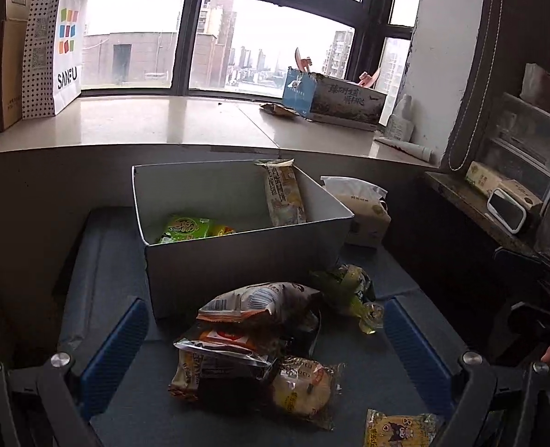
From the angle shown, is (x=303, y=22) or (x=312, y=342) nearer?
(x=312, y=342)

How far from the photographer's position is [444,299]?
4.038 ft

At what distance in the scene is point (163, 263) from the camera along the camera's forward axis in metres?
0.284

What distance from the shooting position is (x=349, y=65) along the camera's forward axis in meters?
1.076

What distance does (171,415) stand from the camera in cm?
22.8

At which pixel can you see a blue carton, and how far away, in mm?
[334,99], 860 mm

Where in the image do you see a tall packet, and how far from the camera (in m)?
(285, 196), 0.479 m

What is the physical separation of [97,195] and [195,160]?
8.18 inches

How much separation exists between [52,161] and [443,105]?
3.385 ft

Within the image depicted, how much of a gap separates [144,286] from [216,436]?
0.227 m

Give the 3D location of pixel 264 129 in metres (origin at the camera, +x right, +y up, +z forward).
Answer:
(-0.025, 0.227, 0.667)

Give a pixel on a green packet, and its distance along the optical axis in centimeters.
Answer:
[183, 227], 44.0 centimeters

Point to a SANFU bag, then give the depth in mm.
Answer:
[58,43], 475 mm

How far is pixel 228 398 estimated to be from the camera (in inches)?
10.29

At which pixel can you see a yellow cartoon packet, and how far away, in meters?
(398, 439), 0.226 meters

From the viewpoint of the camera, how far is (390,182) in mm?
726

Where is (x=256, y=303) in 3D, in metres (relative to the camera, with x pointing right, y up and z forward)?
(-0.017, -0.071, 0.248)

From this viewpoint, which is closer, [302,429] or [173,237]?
[302,429]

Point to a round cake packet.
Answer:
[303, 391]

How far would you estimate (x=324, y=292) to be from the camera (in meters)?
0.386

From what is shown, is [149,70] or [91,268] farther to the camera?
[149,70]

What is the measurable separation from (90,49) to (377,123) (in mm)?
1096

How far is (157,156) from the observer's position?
48.3 cm
